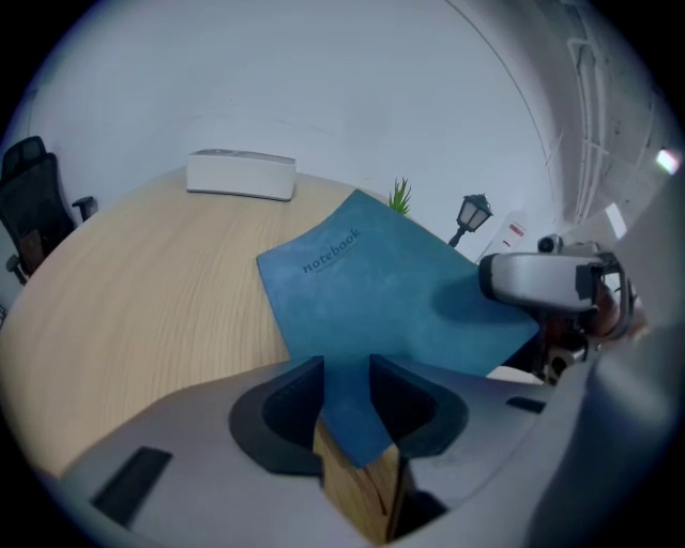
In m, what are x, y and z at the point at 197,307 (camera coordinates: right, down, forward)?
(-0.131, 0.029, 0.113)

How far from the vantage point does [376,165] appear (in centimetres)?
75.6

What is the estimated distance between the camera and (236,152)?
309 mm

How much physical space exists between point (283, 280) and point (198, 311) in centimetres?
8.2

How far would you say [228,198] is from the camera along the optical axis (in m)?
0.283

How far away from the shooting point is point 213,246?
0.567ft

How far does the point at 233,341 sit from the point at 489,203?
0.478 meters

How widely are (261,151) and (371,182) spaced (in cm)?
58.1

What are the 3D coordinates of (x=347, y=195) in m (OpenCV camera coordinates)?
(0.010, -0.306, 0.585)

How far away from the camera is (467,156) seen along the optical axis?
79.5cm

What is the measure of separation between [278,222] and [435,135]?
3.390 ft

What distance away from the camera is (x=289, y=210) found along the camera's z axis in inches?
12.53

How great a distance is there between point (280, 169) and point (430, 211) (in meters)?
1.095

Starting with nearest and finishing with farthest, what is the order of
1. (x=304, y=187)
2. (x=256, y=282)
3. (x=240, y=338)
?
(x=240, y=338) → (x=256, y=282) → (x=304, y=187)

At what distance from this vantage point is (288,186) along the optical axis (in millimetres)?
327

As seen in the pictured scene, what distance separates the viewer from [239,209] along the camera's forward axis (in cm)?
26.3

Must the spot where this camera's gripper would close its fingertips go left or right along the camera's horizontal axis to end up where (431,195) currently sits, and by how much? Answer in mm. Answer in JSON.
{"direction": "right", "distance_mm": 585}

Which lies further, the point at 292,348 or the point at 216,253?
the point at 216,253

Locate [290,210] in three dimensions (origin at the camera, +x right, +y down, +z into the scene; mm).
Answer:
(-115, -137, 320)

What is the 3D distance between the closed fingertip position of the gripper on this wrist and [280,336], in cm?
6.6

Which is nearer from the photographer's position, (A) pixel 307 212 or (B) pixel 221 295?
(B) pixel 221 295

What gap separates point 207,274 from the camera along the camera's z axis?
141mm

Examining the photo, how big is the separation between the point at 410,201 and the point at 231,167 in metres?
0.998

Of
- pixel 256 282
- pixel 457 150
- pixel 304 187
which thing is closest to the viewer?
pixel 256 282

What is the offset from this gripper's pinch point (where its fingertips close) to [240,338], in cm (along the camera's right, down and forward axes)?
(-9.1, -0.2, 0.1)
